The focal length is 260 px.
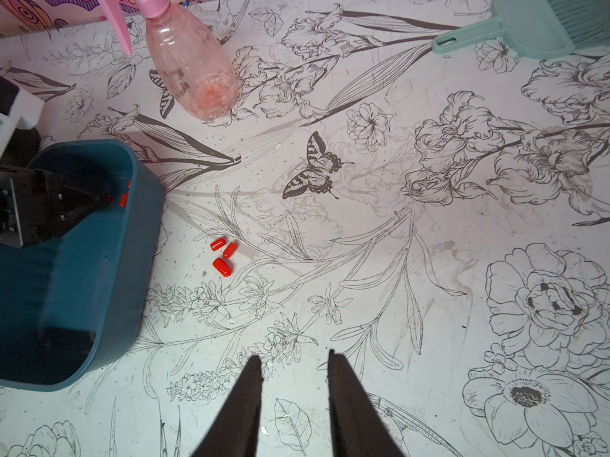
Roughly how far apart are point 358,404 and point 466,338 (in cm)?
23.1

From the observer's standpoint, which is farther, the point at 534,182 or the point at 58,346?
the point at 58,346

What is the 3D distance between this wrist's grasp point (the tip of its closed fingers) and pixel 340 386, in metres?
0.02

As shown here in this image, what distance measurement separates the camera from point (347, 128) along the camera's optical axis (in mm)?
320

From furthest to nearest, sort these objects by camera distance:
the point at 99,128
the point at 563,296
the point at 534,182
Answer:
the point at 99,128 → the point at 534,182 → the point at 563,296

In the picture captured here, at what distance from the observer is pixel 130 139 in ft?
1.21

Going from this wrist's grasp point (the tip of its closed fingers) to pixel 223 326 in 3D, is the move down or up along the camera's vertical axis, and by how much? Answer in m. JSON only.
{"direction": "down", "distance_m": 0.052}

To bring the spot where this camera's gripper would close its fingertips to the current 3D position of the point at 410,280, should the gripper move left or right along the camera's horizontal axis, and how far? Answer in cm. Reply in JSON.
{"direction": "right", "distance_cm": 11.0}

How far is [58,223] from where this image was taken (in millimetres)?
251

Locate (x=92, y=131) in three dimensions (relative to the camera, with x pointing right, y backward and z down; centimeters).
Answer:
(-33.0, -38.4, -14.1)

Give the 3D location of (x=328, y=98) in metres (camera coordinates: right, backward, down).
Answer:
(0.030, -0.335, -0.159)

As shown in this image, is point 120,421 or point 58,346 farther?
point 58,346

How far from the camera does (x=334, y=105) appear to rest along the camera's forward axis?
331mm

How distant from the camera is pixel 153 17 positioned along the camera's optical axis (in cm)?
24.5

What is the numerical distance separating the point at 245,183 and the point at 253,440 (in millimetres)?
276

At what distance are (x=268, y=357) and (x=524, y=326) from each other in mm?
244

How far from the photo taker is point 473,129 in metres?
0.30

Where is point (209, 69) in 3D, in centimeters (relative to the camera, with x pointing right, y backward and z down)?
(-11.4, -29.7, -17.5)

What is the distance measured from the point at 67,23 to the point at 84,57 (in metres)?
0.14

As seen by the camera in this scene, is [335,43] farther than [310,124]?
Yes

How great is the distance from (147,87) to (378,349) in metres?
0.47

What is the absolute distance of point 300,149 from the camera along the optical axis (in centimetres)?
32.3

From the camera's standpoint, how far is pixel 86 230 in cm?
33.9

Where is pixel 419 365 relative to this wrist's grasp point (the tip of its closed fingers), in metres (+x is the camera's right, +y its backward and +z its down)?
(0.111, -0.154, 0.072)

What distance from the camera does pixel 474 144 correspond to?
292 millimetres

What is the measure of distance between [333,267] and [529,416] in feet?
0.66

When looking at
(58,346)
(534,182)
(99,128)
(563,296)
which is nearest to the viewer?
(563,296)
